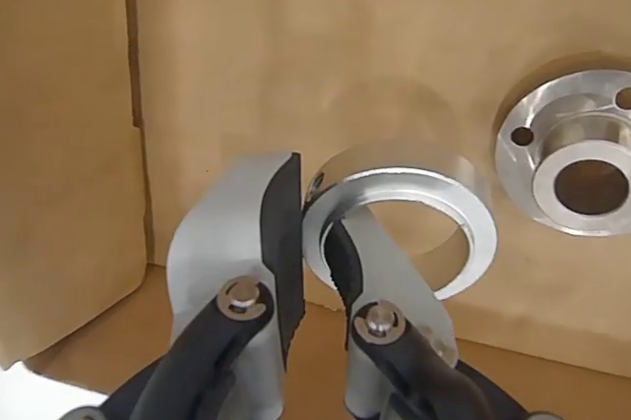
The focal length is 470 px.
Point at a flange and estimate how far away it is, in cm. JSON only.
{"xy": [599, 150], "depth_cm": 12.2}
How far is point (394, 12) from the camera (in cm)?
14.2
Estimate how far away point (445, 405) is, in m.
0.07
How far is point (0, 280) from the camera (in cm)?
14.5
